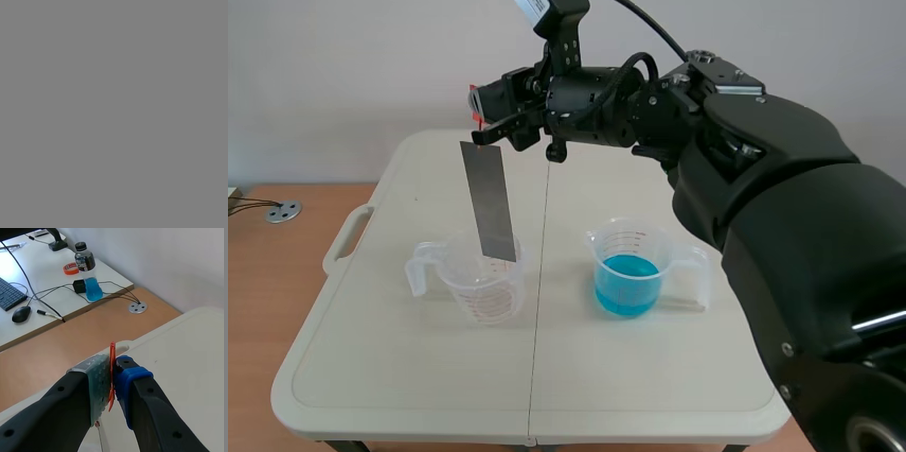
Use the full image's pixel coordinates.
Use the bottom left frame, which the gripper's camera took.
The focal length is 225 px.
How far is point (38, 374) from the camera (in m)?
0.714
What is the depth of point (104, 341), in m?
0.783
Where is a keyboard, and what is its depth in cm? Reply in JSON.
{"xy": [2, 291], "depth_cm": 106.2}
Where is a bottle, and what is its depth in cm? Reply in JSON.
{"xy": [88, 271], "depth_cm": 85.5}
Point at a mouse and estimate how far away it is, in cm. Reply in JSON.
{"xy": [21, 315], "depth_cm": 90.0}
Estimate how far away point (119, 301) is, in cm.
92.7
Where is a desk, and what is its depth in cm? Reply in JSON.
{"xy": [6, 337], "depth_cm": 84.5}
